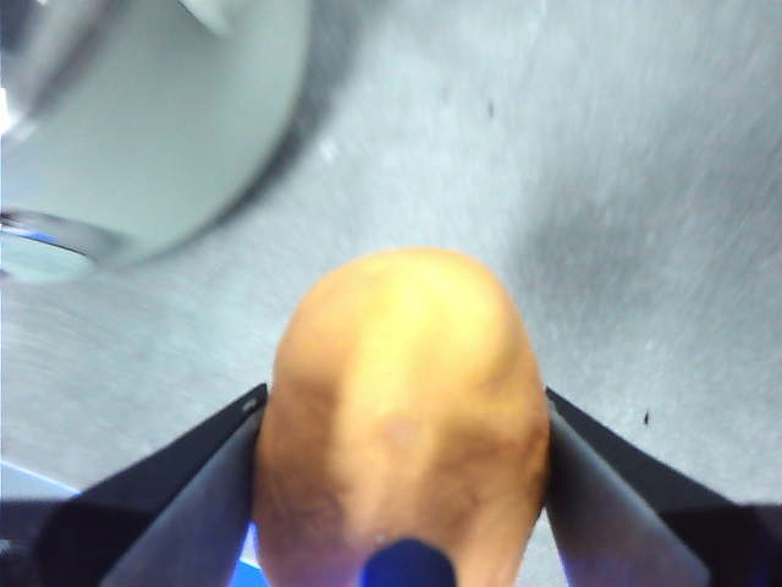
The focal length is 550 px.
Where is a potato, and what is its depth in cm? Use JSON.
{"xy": [403, 416], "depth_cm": 8.7}
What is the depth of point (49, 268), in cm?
24.0
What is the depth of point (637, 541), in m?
0.083
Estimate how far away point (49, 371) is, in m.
0.316
